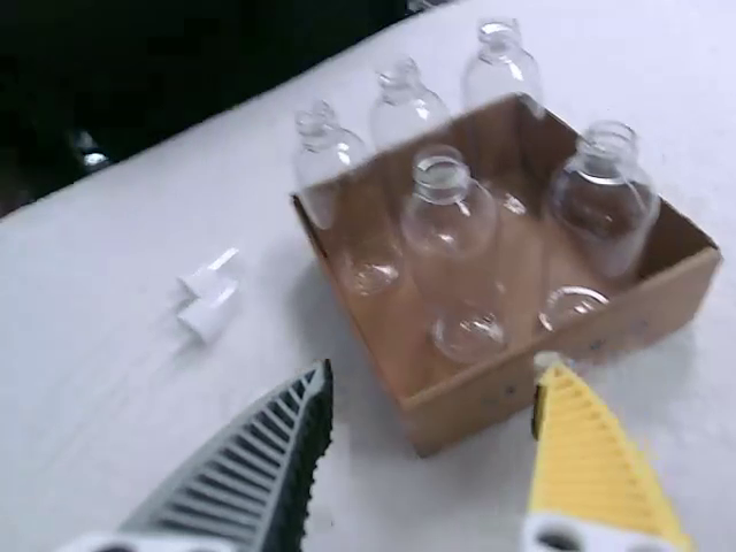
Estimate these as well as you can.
[request] What distance is the cardboard box near <489, 397> from the camera at? Roughly is fine. Reply in plain English.
[reply] The z-distance from the camera to the cardboard box near <489, 397> is 26 cm.
[request] At what distance from the camera does the spot at <81, 245> appear? Roughly is fine. Reply in plain English.
[reply] From where the picture was taken, the spot at <81, 245> is about 46 cm away.
[request] The spot at <574, 280>: more than 20 cm from the lens or not? Reply YES or NO.
[reply] YES.
[request] Depth estimate for the spot at <531, 220>, please. Roughly is fine. Reply in plain English.
[reply] The camera sees the spot at <531, 220> at a depth of 37 cm.
